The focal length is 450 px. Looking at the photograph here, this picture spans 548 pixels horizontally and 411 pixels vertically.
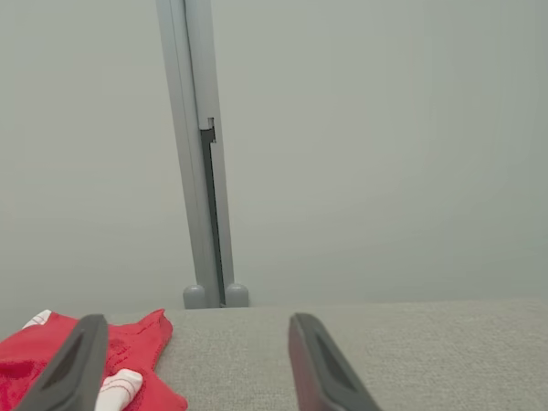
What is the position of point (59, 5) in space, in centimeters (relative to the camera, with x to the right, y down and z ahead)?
(-28.3, -26.7, 60.5)

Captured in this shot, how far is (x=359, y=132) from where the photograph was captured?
0.657 m

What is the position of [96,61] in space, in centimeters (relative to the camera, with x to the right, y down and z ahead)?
(-24.4, -19.8, 62.7)

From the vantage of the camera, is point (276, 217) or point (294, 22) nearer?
point (294, 22)

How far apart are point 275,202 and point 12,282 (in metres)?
0.476

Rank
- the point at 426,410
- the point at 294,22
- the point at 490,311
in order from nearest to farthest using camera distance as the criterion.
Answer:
the point at 426,410 < the point at 490,311 < the point at 294,22

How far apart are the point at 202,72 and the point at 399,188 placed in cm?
31.5

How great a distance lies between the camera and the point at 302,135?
0.658 metres

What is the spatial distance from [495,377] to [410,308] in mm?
114

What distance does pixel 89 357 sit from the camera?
8.1 cm

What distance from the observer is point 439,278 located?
720 mm

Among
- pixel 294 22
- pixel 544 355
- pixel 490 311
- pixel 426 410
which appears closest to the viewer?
pixel 426 410

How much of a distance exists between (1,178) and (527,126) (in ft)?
2.443

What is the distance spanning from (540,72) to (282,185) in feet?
1.101

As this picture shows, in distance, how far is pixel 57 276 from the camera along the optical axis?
71.3cm

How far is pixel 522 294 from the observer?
726mm

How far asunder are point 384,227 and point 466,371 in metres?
0.404

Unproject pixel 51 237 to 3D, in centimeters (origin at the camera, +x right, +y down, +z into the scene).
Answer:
(-36.2, 4.7, 69.3)

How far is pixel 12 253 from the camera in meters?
0.699

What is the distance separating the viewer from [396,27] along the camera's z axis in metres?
0.624

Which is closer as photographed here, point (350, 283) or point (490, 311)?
point (490, 311)

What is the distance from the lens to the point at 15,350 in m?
0.277

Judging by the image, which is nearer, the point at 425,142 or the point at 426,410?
the point at 426,410
